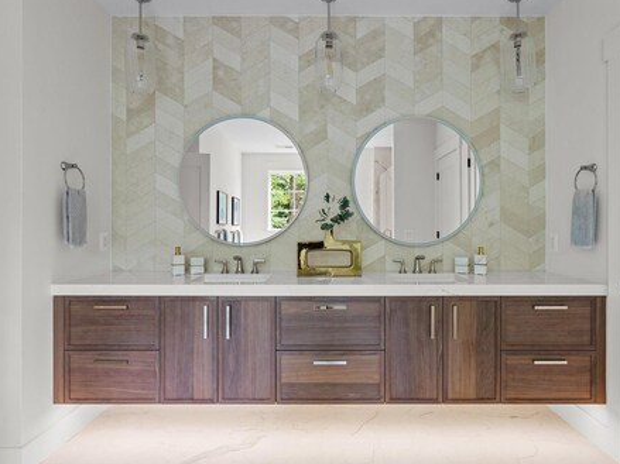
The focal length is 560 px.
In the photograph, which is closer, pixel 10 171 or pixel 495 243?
pixel 10 171

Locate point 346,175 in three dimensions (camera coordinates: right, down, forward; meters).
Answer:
(0.23, -0.35, 3.46)

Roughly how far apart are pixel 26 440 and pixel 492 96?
313 cm

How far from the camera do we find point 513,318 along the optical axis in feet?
8.92

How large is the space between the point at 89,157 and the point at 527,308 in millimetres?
2541

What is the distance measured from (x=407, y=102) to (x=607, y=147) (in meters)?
1.23

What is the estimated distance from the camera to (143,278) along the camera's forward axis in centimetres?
312

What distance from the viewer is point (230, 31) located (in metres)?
3.48

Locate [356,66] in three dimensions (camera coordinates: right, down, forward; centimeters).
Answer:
(29, -103, 345)

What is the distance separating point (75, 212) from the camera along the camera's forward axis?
2923 millimetres

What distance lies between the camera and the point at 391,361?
275 centimetres

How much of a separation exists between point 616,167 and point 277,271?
6.49ft

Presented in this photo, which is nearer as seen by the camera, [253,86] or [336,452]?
[336,452]

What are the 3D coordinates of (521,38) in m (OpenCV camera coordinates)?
(1.20, -1.09, 3.06)

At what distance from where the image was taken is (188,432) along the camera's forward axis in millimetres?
3095

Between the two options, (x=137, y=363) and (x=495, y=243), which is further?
(x=495, y=243)

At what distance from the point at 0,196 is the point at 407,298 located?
6.40 feet

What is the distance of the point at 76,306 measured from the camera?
2.85 m

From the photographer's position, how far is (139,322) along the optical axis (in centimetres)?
283

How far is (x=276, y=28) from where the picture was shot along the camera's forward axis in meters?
3.47

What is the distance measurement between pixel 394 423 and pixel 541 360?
92 centimetres
